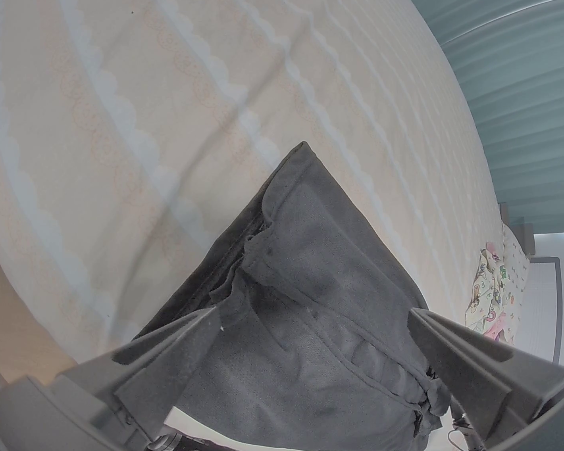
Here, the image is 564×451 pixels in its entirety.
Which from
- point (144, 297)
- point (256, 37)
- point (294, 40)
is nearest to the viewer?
point (144, 297)

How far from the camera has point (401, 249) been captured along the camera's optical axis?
24.1 cm

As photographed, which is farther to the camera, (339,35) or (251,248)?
(339,35)

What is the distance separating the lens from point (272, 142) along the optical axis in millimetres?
159

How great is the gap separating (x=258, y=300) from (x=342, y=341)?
0.10 metres

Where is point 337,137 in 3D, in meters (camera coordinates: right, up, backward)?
(0.055, 0.091, -0.195)

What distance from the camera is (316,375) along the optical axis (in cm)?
15.5

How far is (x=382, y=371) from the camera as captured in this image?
0.20 metres

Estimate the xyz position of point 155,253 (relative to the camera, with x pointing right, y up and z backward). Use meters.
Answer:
(-0.077, -0.017, -0.116)

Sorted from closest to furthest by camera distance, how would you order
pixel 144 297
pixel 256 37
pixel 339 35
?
pixel 144 297 < pixel 256 37 < pixel 339 35

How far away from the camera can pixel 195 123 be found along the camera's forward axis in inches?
5.08

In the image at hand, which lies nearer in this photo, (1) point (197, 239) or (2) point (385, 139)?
(1) point (197, 239)

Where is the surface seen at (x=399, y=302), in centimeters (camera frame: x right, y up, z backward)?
(14.1, -9.7, -22.0)

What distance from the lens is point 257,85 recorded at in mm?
152

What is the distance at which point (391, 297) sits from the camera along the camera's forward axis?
213 millimetres

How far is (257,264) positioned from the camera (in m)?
0.14

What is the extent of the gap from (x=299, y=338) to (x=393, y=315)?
0.14m

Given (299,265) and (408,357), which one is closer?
(299,265)

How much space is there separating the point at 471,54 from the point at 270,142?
5.302 ft

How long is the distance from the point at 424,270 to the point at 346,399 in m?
0.22

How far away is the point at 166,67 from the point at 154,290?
0.15m

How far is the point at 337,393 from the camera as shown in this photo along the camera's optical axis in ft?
0.54

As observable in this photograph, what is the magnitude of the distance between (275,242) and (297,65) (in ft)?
0.58
